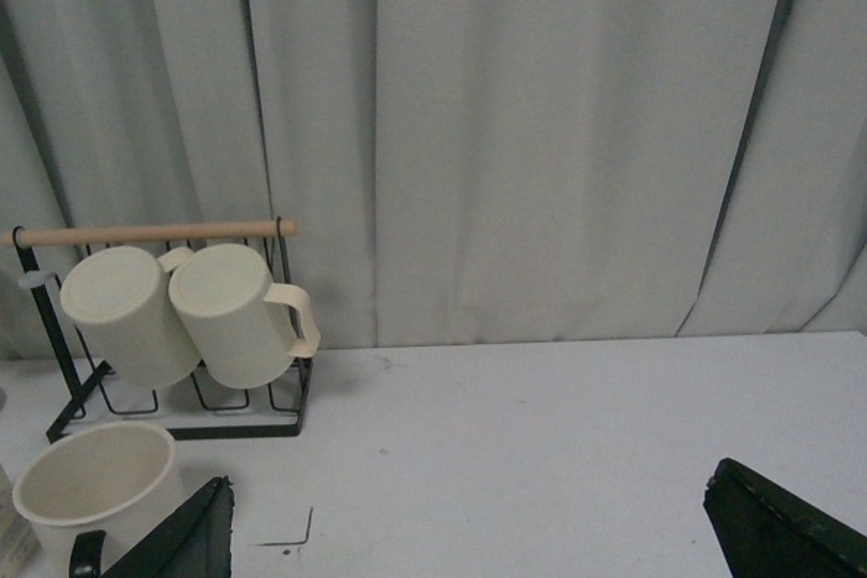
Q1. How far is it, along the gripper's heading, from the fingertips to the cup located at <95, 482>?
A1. approx. 22.8 centimeters

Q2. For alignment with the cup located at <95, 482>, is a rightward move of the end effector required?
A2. no

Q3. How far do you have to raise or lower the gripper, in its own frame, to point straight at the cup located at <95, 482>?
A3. down 21.4 centimeters

